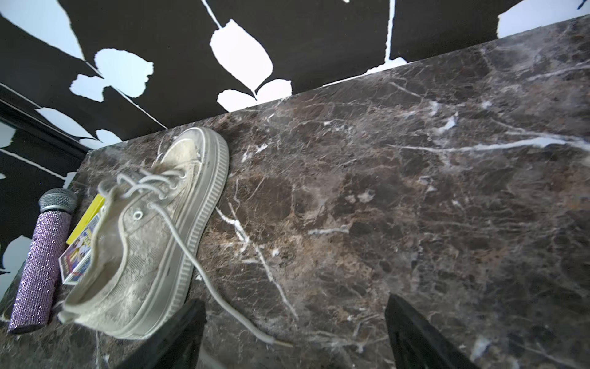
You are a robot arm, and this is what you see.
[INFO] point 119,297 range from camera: 19 centimetres.
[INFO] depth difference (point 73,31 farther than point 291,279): 8 centimetres.
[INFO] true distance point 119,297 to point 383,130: 31 centimetres.
